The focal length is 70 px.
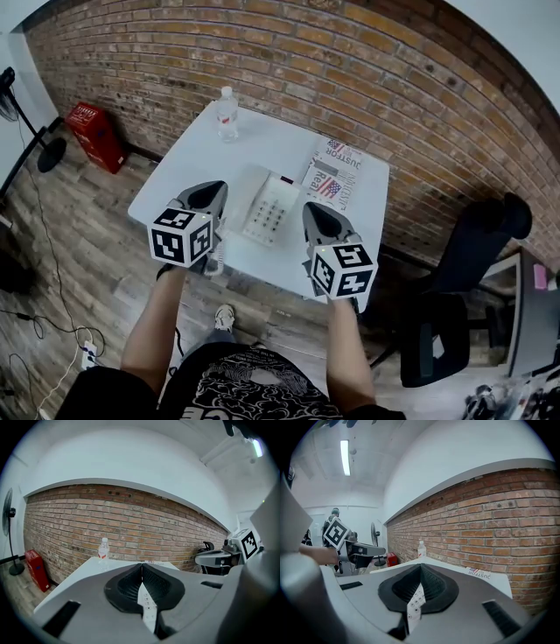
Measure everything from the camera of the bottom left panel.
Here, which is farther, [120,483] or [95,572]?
[120,483]

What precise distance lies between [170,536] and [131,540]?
1.364 ft

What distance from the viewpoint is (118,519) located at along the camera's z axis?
0.575m

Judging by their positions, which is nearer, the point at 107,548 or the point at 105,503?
the point at 107,548

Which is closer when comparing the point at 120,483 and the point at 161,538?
the point at 120,483

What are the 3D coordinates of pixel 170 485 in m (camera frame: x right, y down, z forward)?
(0.278, -0.435, 0.518)

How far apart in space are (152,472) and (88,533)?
31.79 inches

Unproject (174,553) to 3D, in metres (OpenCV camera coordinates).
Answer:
(0.399, 0.256, 0.706)

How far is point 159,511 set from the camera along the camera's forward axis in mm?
653

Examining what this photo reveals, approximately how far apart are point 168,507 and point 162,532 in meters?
0.286

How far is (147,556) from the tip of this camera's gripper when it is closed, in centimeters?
56.7

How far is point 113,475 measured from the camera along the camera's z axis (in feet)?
1.358

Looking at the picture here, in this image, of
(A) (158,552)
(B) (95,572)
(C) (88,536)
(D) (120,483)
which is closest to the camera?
(B) (95,572)

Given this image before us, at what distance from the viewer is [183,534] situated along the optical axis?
2.389 feet

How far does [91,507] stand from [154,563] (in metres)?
0.782

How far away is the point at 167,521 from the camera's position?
675 mm

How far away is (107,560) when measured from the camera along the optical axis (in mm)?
376

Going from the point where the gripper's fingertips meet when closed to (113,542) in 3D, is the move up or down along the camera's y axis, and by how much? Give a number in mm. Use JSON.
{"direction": "down", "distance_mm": 41}

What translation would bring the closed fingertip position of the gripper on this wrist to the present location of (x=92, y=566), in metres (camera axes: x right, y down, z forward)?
(-0.365, 0.199, 0.277)

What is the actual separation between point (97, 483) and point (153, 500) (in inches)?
24.26

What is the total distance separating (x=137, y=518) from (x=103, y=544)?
376mm

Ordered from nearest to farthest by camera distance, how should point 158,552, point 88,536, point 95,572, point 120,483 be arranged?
point 95,572 → point 120,483 → point 88,536 → point 158,552

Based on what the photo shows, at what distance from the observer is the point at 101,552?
13.71 inches

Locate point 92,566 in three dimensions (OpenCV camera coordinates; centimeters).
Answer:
(-35.4, 25.4, 38.3)

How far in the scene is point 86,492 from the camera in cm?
49.8

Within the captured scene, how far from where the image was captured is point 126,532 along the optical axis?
593 millimetres

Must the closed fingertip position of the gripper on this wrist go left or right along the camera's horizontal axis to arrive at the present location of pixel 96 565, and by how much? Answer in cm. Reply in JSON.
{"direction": "left", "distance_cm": 34.9}
